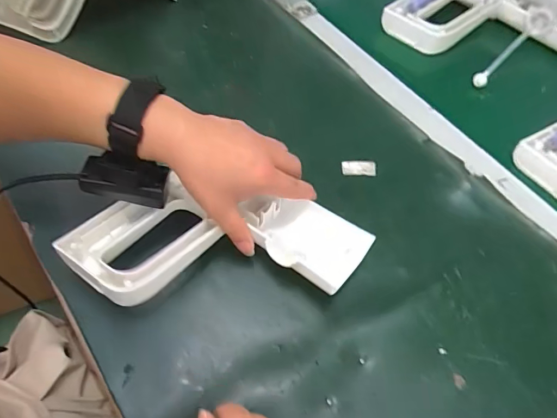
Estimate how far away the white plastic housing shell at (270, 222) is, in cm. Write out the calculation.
Edge pixels: (55, 250), (368, 232)
True size ≈ 28.2 cm
Apparent size = sqrt((368 - 55)^2 + (250 - 232)^2) = 314 px
Focal length ≈ 410 px
Depth = focal length * true size / apparent size = 410 * 28.2 / 314 = 36.8 cm
